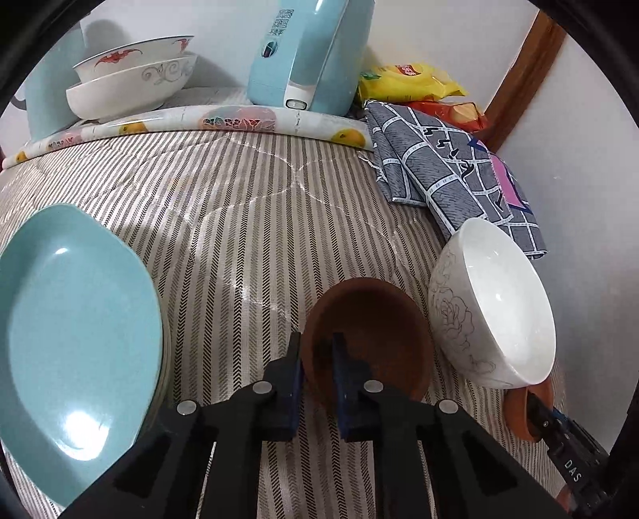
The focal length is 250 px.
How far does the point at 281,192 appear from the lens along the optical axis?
0.188m

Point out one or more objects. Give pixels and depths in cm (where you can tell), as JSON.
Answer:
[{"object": "white flower-traced bowl", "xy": [495, 303], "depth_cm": 16.0}, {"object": "pale teal plate", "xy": [76, 319]}, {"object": "dark brown bowl", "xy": [371, 339], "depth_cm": 12.4}, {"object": "grey herringbone-striped cover", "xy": [239, 223], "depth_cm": 16.1}]

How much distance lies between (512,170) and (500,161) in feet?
0.650

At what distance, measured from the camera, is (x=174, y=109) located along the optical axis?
18.4 centimetres

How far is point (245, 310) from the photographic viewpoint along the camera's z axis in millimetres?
132

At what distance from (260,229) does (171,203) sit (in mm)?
75

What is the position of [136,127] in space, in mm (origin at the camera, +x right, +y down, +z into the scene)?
(-194, -164, 175)

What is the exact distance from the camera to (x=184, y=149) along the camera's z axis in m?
0.190

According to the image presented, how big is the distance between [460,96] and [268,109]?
29.7 cm

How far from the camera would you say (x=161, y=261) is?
13.1cm

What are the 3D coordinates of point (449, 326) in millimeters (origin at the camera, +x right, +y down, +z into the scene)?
(74, 27, 119)

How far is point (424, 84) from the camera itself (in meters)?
0.253

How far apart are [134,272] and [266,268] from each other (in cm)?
8.1

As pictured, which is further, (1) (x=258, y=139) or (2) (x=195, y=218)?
(1) (x=258, y=139)

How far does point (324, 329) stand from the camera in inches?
4.57

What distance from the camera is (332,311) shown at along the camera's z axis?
0.385 feet

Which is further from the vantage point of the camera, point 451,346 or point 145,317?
point 451,346

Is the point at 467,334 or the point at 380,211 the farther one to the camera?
the point at 380,211
